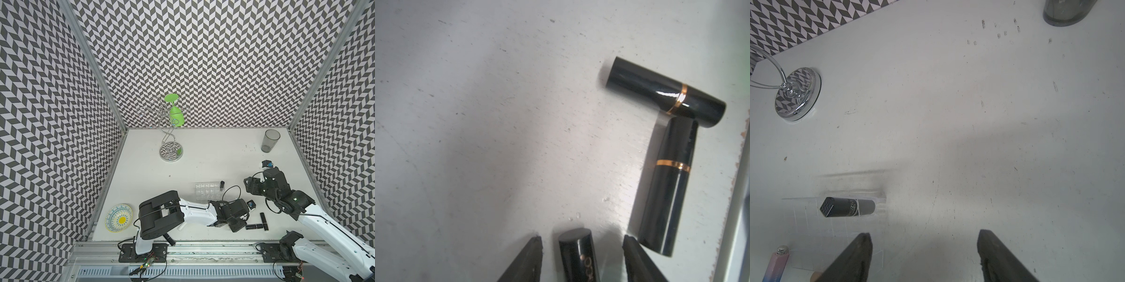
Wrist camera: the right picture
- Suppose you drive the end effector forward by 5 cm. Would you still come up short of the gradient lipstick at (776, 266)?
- yes
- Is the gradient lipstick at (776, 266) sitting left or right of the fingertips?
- left
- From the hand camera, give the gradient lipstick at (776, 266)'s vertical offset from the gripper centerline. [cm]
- down 21.8 cm
